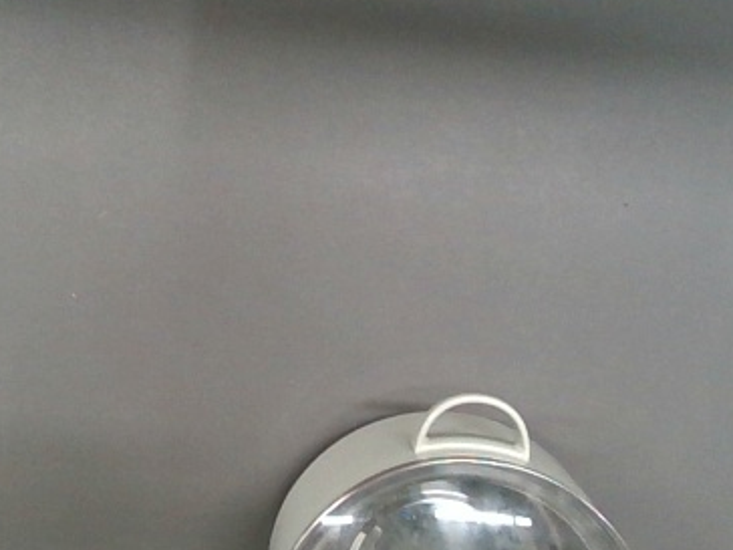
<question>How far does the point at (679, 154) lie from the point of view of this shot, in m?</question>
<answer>About 0.618 meters.</answer>
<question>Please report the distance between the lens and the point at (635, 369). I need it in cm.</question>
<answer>About 62.2 centimeters.</answer>
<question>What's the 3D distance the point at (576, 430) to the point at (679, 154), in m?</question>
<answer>About 0.221 meters.</answer>
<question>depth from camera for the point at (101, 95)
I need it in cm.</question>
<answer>About 57.3 centimeters.</answer>
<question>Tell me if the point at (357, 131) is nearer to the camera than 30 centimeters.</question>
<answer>No.</answer>
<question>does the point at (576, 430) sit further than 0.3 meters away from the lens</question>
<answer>Yes.</answer>
